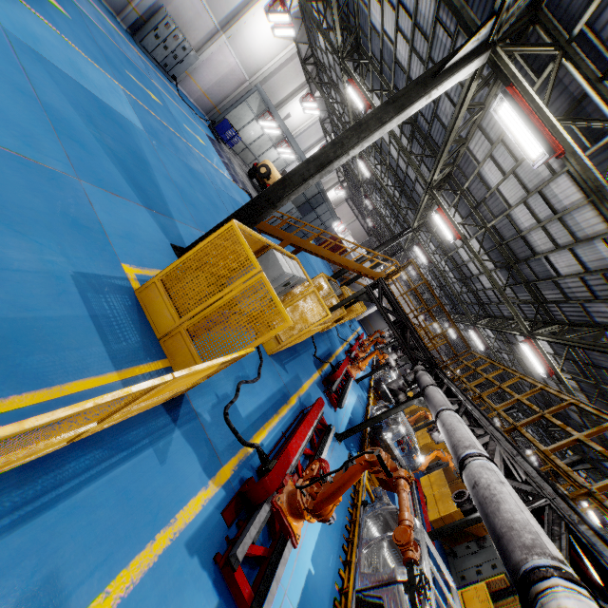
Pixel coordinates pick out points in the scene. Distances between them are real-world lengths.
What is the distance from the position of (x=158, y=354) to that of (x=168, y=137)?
1066cm

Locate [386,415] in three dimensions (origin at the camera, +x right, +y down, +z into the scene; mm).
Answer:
(2669, 3626, 9875)

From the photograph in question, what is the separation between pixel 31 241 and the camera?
164 inches

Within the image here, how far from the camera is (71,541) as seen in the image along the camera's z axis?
111 inches

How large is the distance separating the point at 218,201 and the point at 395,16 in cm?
922

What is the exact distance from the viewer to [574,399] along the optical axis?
5.32 m

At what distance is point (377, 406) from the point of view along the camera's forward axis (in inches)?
593

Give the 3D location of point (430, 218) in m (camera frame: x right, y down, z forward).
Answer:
(8.21, -5.50, 19.67)

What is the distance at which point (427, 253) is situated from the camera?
67.8ft

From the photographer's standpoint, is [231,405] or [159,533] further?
[231,405]

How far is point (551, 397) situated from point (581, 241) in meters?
13.9

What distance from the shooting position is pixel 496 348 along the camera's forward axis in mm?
22562

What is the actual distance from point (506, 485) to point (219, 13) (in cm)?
2403

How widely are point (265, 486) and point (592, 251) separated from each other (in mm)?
10253

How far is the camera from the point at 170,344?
527 cm

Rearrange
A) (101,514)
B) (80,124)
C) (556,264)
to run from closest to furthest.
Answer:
(101,514) → (80,124) → (556,264)

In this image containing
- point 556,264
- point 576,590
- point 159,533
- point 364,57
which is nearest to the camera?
point 576,590

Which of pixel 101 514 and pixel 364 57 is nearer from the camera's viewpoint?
pixel 101 514

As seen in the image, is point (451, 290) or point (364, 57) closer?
point (364, 57)

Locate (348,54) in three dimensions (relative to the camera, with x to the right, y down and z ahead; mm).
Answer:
(2098, -11843, 14438)

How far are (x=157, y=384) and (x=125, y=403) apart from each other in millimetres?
543

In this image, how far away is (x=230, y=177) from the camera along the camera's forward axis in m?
18.6

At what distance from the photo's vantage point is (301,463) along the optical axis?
7328 mm
